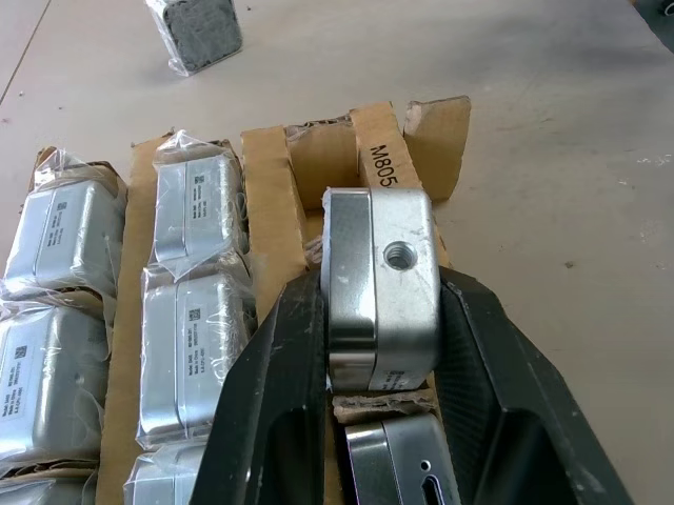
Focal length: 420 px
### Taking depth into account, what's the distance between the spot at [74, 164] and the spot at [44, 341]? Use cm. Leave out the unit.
6.5

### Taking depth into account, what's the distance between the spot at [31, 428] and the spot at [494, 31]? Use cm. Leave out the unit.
28.3

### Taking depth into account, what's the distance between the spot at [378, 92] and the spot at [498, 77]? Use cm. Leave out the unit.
6.6

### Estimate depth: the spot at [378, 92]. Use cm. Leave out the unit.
22.0

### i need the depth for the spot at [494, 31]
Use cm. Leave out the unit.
24.5

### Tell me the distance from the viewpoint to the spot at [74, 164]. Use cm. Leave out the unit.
14.1

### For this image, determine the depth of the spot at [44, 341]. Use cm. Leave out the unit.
10.6

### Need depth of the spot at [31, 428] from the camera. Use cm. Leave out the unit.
9.4

